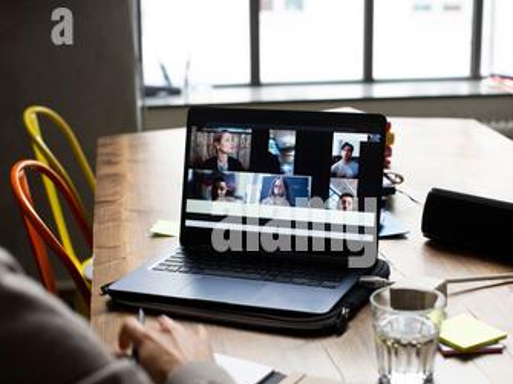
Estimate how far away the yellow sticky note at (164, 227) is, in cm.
191.5
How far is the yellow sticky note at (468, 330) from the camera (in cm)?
137.6
